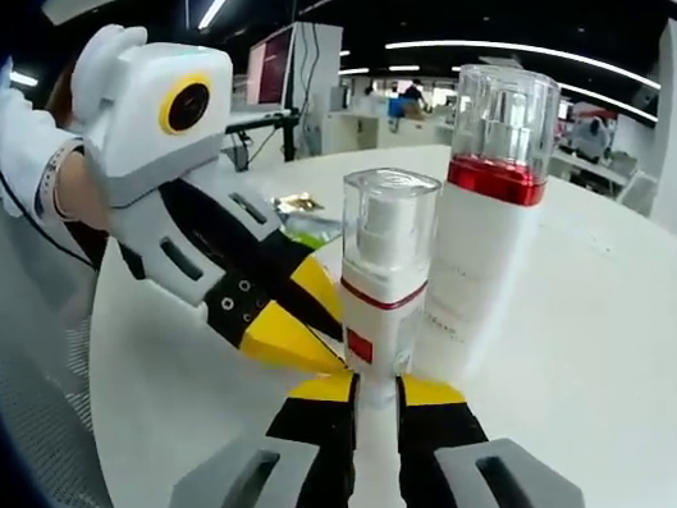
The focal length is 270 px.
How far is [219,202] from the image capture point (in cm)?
13.5

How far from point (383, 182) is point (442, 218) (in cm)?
3.5

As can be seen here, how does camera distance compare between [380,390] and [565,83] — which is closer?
[380,390]

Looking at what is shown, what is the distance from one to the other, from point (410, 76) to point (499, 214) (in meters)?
6.052

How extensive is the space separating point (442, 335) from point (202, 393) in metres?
0.150

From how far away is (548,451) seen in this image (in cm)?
8.7

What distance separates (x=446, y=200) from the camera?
10.1 cm

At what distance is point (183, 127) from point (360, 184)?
86 millimetres

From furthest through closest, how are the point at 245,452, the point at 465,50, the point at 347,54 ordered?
the point at 347,54
the point at 465,50
the point at 245,452

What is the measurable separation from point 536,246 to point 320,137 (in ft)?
13.807

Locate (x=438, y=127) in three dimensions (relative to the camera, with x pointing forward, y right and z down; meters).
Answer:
(2.328, 0.953, -1.263)

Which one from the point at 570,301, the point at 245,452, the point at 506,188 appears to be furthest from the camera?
the point at 570,301

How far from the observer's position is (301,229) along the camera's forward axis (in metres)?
0.324

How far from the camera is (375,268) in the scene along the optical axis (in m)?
0.092

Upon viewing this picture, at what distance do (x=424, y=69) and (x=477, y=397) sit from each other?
19.875ft

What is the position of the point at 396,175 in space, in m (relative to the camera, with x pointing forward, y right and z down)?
(0.091, 0.020, -0.028)

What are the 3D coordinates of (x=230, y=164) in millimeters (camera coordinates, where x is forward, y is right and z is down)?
(152, -68, -54)

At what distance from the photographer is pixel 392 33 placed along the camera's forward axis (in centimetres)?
384.6

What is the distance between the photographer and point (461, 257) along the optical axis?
0.102 metres

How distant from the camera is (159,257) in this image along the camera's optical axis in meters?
0.103

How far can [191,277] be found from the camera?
10.9 centimetres

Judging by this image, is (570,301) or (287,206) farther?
(287,206)

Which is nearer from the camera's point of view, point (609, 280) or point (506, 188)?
point (506, 188)
